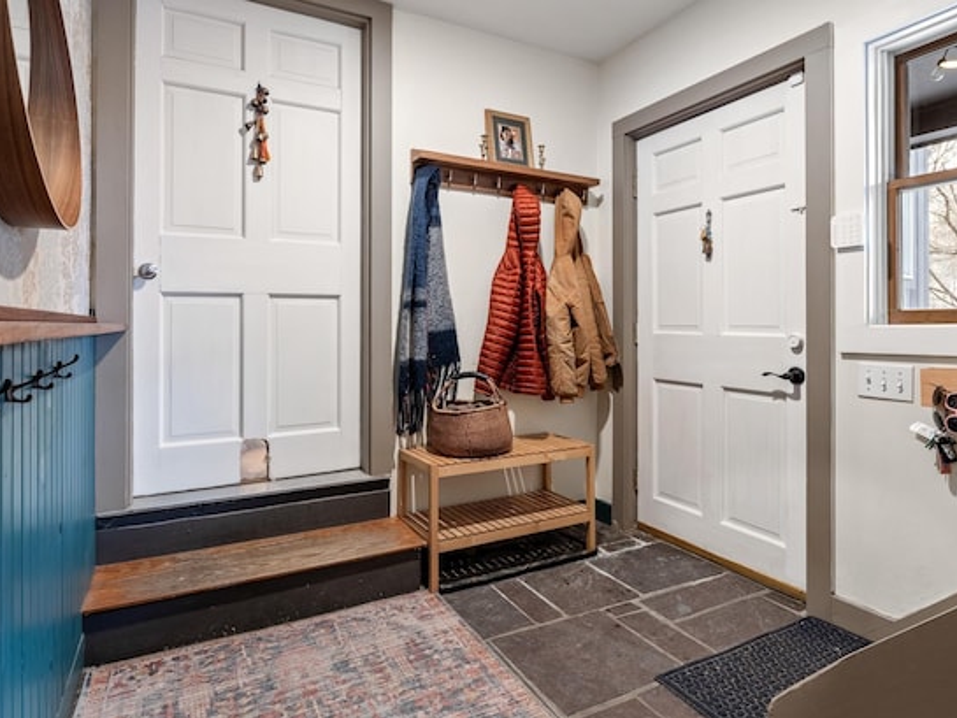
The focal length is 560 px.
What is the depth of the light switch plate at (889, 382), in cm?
181.2
